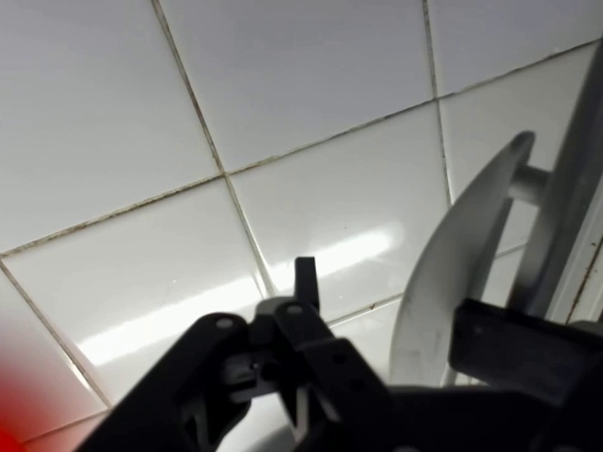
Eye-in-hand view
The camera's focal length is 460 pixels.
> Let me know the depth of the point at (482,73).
23.1 centimeters.
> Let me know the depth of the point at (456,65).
22.6 centimeters.
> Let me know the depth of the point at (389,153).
23.8 centimeters.
